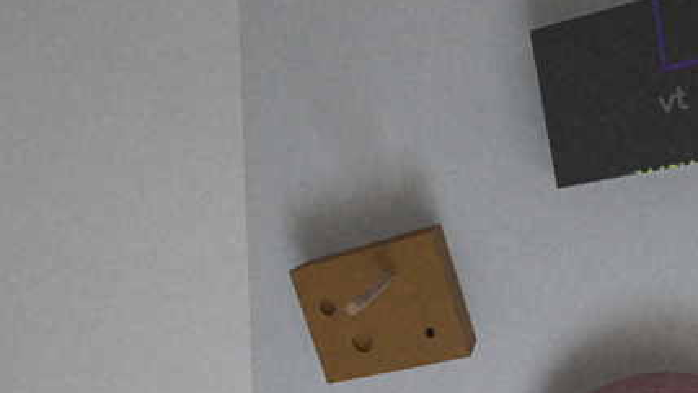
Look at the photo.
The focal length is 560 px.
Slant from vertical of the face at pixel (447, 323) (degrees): 90
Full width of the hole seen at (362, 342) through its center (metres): 0.01
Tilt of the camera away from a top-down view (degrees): 22
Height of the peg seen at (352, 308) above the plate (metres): 0.05
